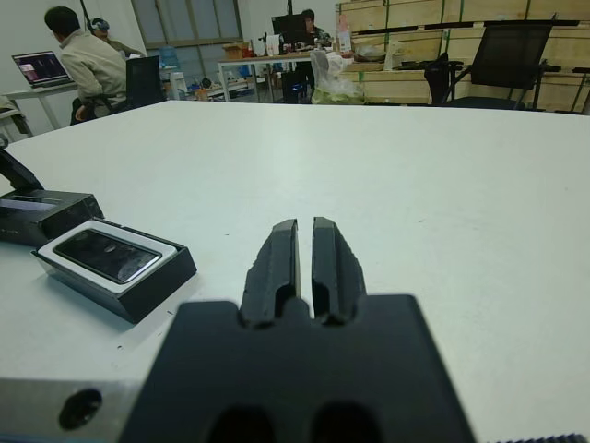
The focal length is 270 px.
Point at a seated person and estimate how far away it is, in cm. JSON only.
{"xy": [87, 60], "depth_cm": 177.0}
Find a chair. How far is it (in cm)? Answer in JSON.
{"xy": [512, 60], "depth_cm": 173.5}
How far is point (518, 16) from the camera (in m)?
1.81
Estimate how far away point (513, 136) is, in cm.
36.0
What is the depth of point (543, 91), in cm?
193.8
